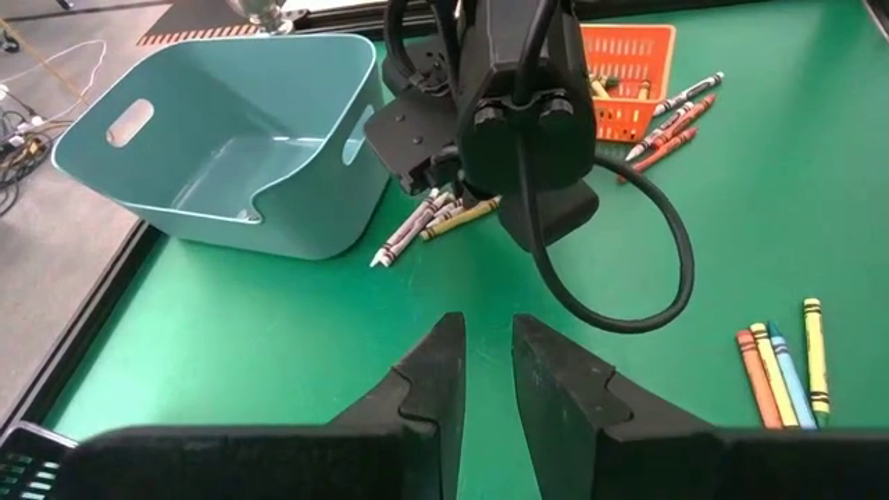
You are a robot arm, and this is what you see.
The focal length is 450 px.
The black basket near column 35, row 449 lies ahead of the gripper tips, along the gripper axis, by 6 inches.
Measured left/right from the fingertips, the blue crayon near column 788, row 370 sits 8 inches to the right.
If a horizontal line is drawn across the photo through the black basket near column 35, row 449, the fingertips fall above it.
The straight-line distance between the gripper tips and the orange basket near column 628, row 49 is 17 inches.
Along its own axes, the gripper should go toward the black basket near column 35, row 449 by 12 inches to the left and 7 inches down.
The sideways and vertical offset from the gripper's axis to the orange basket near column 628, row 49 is 7 inches to the right and 4 inches up.
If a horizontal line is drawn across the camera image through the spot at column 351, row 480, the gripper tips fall above it.
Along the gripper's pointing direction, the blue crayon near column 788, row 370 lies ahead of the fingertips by 5 inches.
